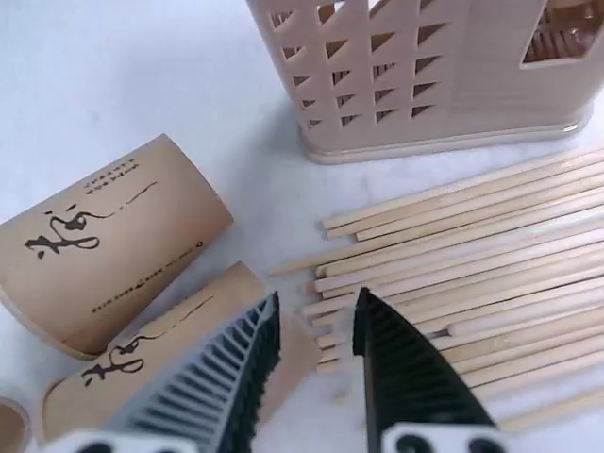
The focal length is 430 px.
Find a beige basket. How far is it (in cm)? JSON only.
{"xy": [393, 77], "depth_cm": 16.4}
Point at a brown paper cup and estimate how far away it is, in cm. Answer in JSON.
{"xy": [92, 252], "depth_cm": 16.5}
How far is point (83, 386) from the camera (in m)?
0.148
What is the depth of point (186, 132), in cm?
24.8
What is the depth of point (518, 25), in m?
0.137
